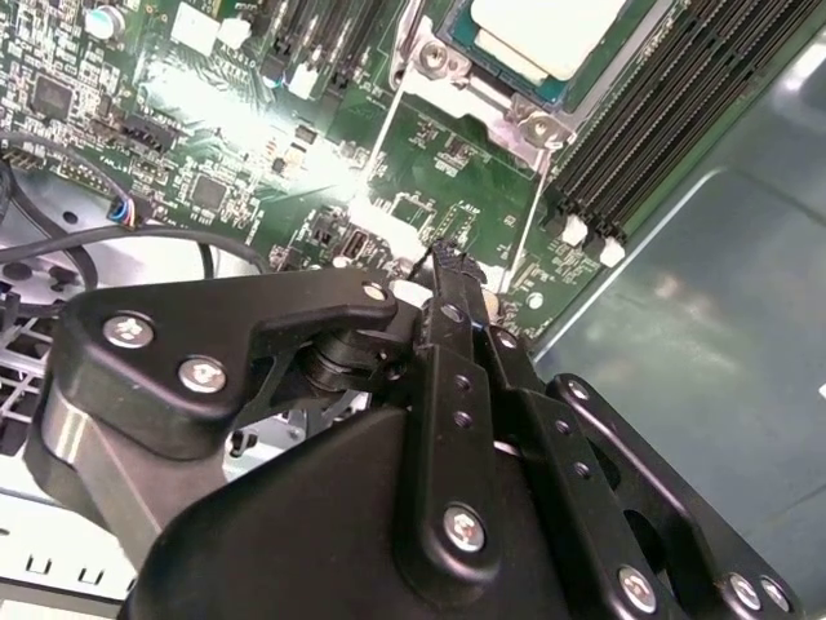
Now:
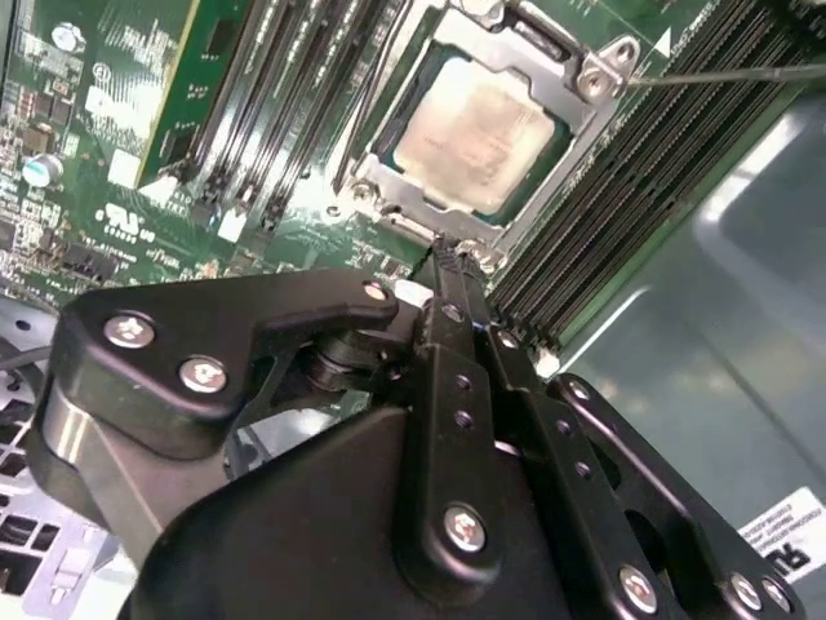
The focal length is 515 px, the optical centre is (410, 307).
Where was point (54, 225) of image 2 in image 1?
[112, 92]
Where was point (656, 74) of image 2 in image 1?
out of view
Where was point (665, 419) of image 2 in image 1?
[748, 285]
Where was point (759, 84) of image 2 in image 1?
out of view
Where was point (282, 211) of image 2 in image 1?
[349, 76]
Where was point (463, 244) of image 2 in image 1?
[534, 117]
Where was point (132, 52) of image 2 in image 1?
out of view
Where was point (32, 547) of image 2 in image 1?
hidden
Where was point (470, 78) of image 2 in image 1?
out of view
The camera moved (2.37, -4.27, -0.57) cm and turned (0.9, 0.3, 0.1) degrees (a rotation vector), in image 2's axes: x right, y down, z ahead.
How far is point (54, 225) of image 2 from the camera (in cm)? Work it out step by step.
Match in image 1: (112, 92)
Lens distortion: small
Without the rotation = (112, 92) rotated by (-0.9, -0.3, -0.1) degrees = (110, 101)
Parallax in y = 101 - 225 = -124 px
Pixels from centre = 101 - 307 = -206 px
Depth = (focal length * move down - pixels from centre * move ahead) / parallax = (515 * (-4.27) - (-206) * (-0.57)) / (-124) = (-2199.05 - 117.42) / (-124) = -2316.47 / (-124) = 18.7 cm
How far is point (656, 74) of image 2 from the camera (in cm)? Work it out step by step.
Match in image 1: out of view, so can't triangulate
Depth ~ 16.6 cm
